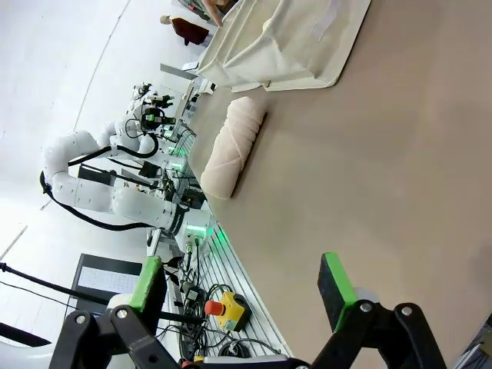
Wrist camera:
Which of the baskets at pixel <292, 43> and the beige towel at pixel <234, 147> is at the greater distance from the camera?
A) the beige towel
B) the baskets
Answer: A
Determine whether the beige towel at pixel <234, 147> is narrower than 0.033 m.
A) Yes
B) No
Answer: B
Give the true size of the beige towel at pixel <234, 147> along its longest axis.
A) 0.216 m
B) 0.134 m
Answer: A
